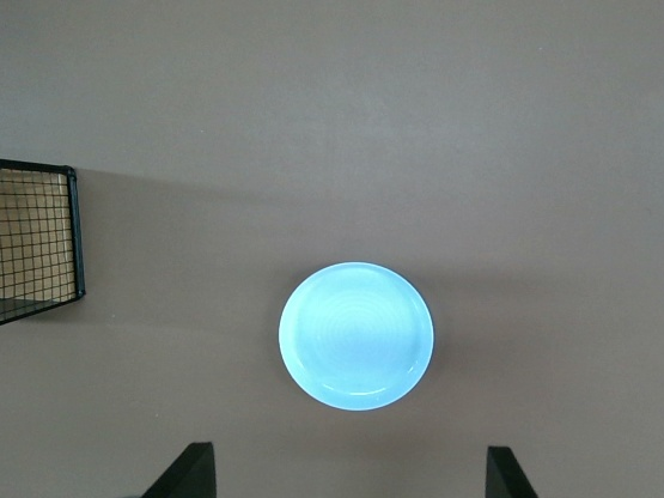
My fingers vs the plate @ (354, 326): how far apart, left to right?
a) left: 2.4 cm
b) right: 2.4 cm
a

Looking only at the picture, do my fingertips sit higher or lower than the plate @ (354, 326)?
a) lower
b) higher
a

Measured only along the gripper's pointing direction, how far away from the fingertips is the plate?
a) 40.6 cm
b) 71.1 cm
a

